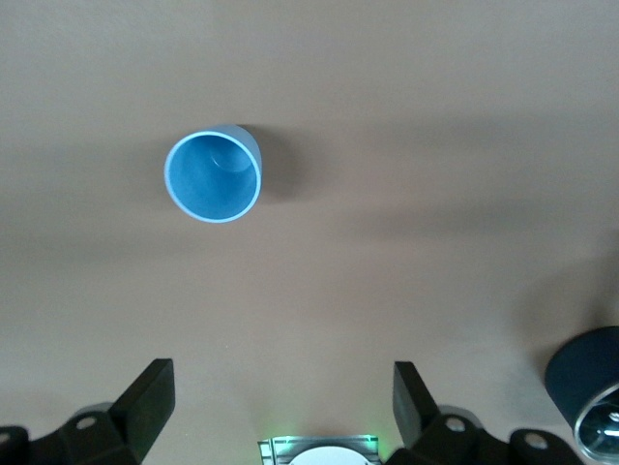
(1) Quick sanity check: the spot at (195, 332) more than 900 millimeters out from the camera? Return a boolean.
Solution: False
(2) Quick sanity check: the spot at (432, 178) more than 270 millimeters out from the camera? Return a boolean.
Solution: True
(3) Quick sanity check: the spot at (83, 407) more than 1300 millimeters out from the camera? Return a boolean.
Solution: False
